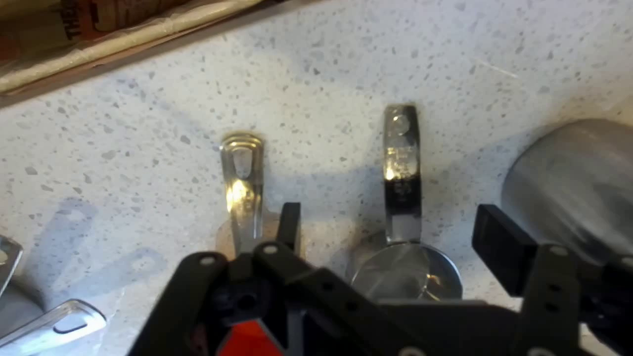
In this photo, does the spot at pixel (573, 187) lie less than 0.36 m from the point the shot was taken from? Yes
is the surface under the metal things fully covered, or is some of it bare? a lot of it is bare.
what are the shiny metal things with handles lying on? they're on a pale, speckled surface.
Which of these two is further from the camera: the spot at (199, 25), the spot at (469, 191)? The spot at (469, 191)
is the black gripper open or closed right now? it's open, with its fingers spread apart.
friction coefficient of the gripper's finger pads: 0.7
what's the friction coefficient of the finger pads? the finger pads have a friction coefficient of 0.7.
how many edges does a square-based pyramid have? eight edges
